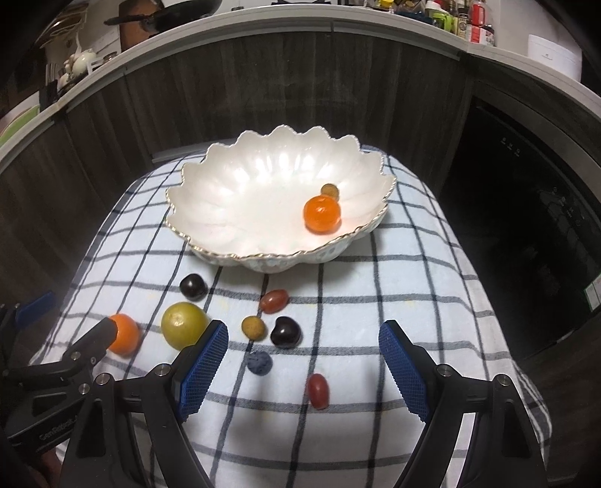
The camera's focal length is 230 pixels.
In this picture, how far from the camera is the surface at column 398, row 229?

The depth is 0.286 m.

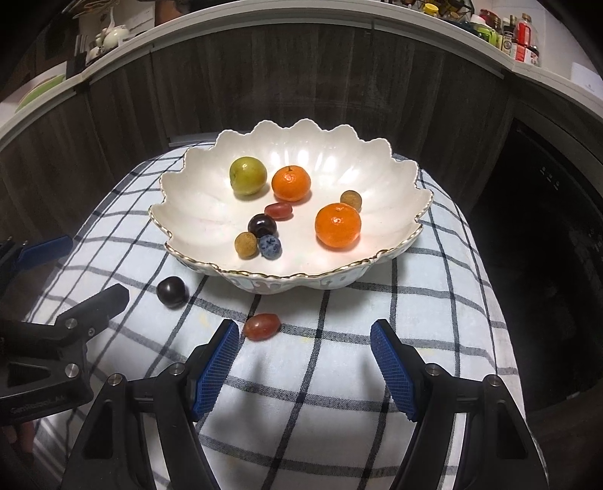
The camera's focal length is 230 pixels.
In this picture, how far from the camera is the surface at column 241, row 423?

The depth is 0.131 m.

